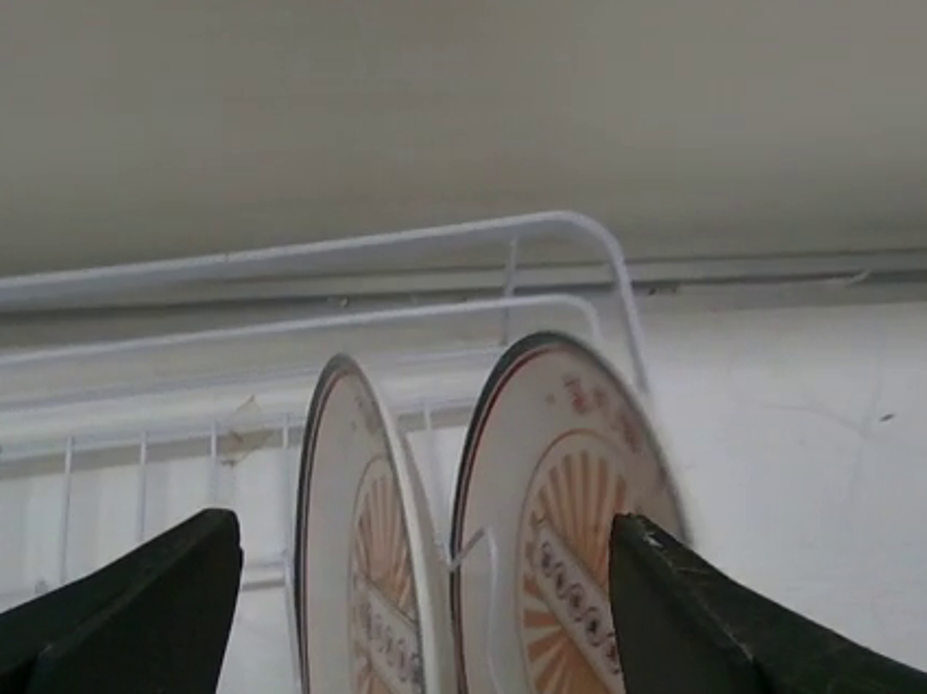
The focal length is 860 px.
how far do I still have to push forward to be even with the glossy plate located at (376, 657)
Measure in inches. Number only.
Answer:
1.2
Is my end effector aligned on the glossy plate located at (376, 657) inside 2 inches?
Answer:
No.
